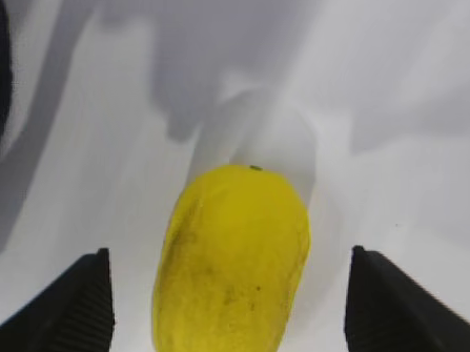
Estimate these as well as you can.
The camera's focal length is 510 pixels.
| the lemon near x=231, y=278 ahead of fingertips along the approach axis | 16mm |
